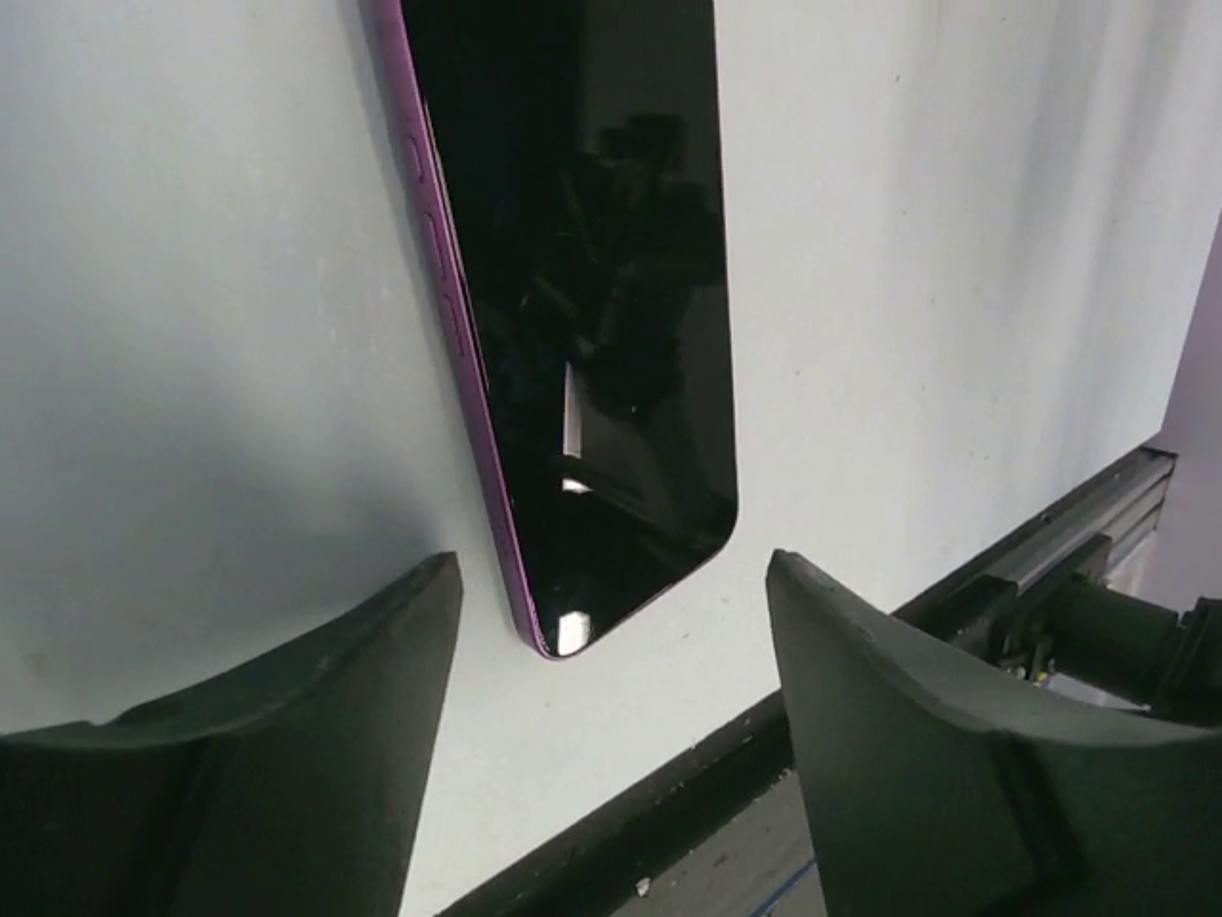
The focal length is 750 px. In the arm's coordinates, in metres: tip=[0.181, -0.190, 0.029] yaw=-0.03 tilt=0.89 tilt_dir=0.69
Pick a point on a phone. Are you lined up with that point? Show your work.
Phone: at (573, 289)
Where the gripper would land, going straight down: (556, 528)
Error right in the image ≈ 0.006 m
Error up in the image ≈ 0.050 m
Image right, in the arm's axes = (cos(yaw), sin(yaw)) = (cos(-0.03), sin(-0.03)) = (1.000, -0.030)
Image up, in the arm's axes = (-sin(yaw), cos(yaw)) = (0.030, 1.000)
Move = error right × image right + error up × image up = 0.006 × (1.000, -0.030) + 0.050 × (0.030, 1.000) = (0.007, 0.050) m
New position = tip + move = (0.181, -0.190) + (0.007, 0.050) = (0.188, -0.140) m
Length of the move = √(0.007² + 0.050²) = 0.050 m
Lined up (within 0.02 m)? 0.050 ≥ 0.02, so no
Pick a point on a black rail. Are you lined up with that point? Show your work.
Black rail: at (1026, 558)
Where the gripper would land, going straight down: (556, 528)
Error right in the image ≈ 0.368 m
Error up in the image ≈ -0.142 m
Image right, in the arm's axes = (cos(yaw), sin(yaw)) = (cos(-0.03), sin(-0.03)) = (1.000, -0.030)
Image up, in the arm's axes = (-sin(yaw), cos(yaw)) = (0.030, 1.000)
Move = error right × image right + error up × image up = 0.368 × (1.000, -0.030) + (-0.142) × (0.030, 1.000) = (0.364, -0.153) m
New position = tip + move = (0.181, -0.190) + (0.364, -0.153) = (0.545, -0.343) m
Length of the move = √(0.364² + (-0.153)²) = 0.395 m
Lined up (within 0.02 m)? 0.395 ≥ 0.02, so no
